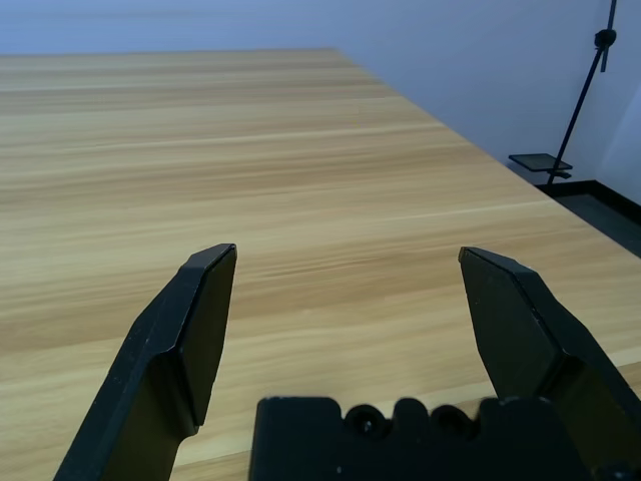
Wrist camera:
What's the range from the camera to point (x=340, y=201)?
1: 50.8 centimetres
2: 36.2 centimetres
2: 36.2 centimetres
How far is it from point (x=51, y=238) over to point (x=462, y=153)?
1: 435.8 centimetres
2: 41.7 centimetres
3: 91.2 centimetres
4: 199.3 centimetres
2: 41.7 centimetres
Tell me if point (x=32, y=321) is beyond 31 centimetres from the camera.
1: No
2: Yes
1: No
